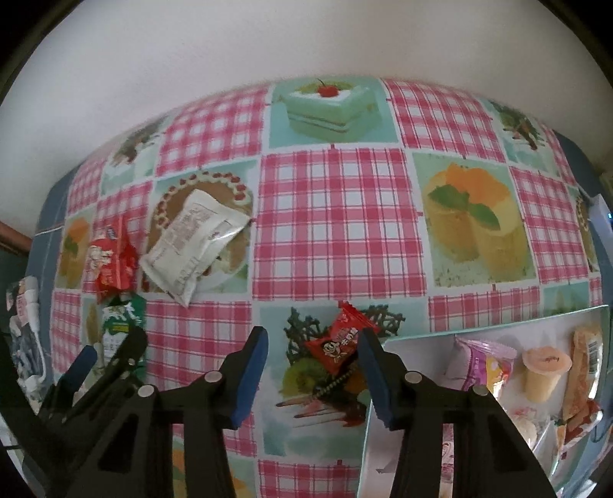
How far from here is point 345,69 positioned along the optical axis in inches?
7.64

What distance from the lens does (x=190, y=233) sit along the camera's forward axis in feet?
0.522

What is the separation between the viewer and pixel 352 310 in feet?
0.469

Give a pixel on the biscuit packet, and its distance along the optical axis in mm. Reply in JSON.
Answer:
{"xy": [123, 318], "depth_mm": 145}

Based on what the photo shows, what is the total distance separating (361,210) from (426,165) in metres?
0.073

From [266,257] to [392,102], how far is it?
18.9cm

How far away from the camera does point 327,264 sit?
0.526ft

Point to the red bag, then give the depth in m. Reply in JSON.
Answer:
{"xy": [111, 257], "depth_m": 0.150}

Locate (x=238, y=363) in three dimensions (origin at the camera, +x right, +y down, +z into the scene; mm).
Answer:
(-27, 34, 79)

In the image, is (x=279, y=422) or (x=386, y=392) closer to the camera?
(x=386, y=392)

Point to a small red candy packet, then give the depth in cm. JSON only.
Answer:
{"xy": [339, 341], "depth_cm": 13.6}

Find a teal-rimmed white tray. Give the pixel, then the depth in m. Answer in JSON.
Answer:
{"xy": [500, 329], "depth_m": 0.116}

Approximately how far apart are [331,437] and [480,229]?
0.632 feet

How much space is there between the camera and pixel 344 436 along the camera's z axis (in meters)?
0.131

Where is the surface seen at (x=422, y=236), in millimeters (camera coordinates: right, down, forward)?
(82, -24, 157)

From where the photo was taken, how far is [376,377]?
76 millimetres

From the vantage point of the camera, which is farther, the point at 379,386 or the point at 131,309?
the point at 131,309

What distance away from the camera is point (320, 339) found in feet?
0.460

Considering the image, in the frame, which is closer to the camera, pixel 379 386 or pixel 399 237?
pixel 379 386

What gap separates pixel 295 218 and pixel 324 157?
0.191 feet

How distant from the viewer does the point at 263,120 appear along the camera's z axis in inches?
7.34

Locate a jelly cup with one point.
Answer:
(544, 372)
